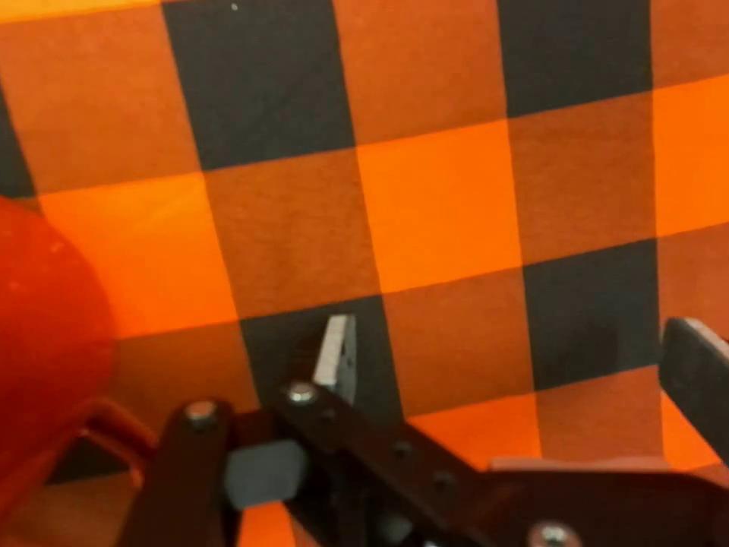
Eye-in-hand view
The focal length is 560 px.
A string stretched from the spot at (x=486, y=159) to the spot at (x=359, y=257) would measure 4.3 centimetres.
Looking through the camera, the spot at (x=359, y=257) is about 15.1 centimetres away.
The camera sees the spot at (x=486, y=159) at a depth of 14.6 centimetres.
The spot at (x=482, y=301) appears at a camera distance of 15.6 centimetres.
Between the spot at (x=15, y=214) and the spot at (x=702, y=253), the more distant from the lens is the spot at (x=702, y=253).
Between the spot at (x=603, y=287) and the spot at (x=668, y=514), the one that lies farther from the camera is the spot at (x=603, y=287).
The distance separating the spot at (x=702, y=253) and the spot at (x=15, y=214) is roughly 17.9 centimetres.
